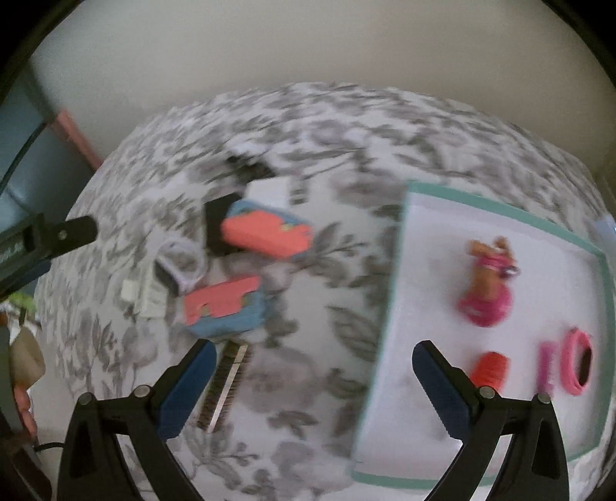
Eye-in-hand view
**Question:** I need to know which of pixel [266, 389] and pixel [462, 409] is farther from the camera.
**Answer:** Pixel [266, 389] sits farther back.

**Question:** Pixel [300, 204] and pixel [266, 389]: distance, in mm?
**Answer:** Close to 170 mm.

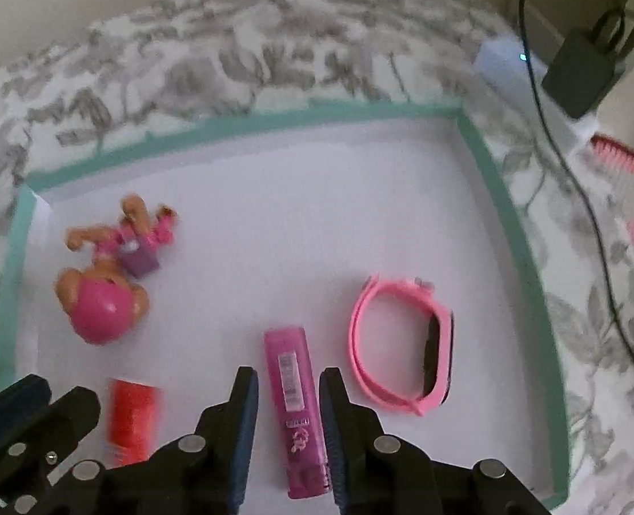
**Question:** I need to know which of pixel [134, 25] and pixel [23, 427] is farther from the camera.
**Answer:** Pixel [134, 25] sits farther back.

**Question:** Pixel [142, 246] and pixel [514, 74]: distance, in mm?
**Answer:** Close to 292 mm.

